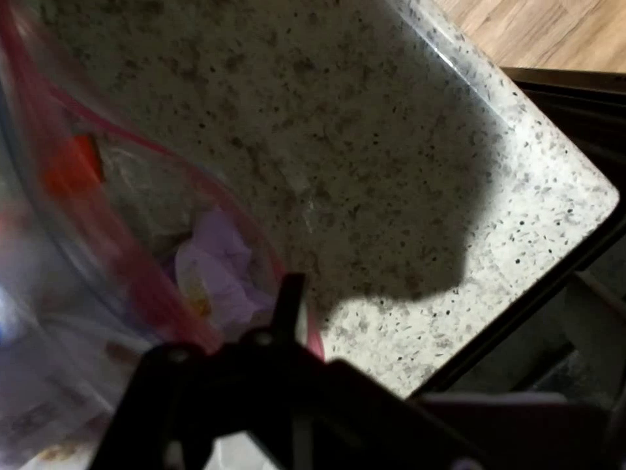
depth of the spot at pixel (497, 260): 24.7cm
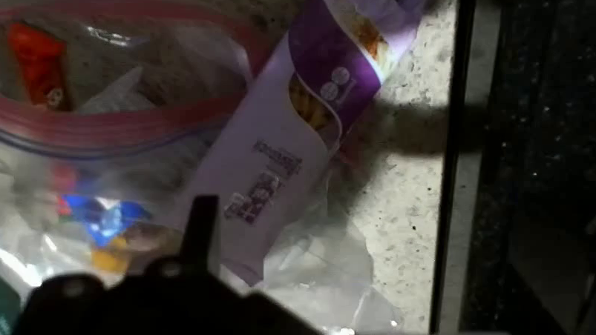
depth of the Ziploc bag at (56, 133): 27.8cm
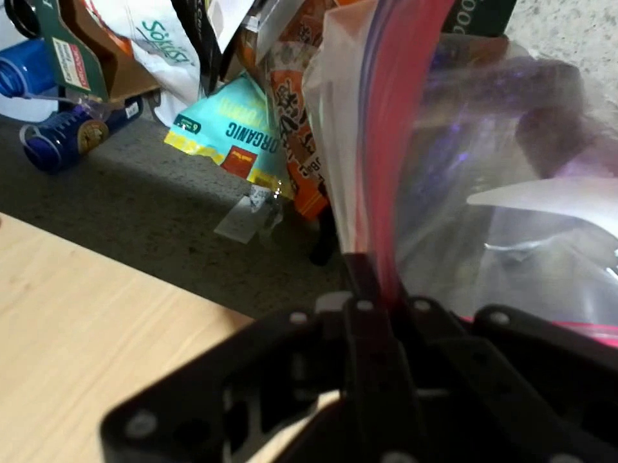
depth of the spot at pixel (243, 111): 66.9cm
